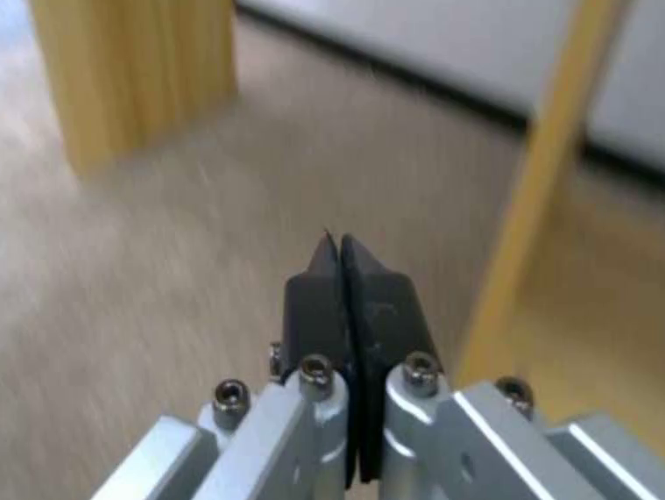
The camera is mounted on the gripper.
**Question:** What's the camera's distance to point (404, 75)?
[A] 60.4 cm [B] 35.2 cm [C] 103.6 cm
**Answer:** C

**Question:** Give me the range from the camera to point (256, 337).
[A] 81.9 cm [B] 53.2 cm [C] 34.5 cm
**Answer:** B

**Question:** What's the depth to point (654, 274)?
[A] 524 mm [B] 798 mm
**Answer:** A

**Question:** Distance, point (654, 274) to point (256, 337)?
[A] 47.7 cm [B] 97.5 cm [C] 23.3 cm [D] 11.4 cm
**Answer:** A

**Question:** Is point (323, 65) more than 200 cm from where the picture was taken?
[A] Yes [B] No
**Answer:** B

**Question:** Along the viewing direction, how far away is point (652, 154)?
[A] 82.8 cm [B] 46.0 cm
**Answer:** A

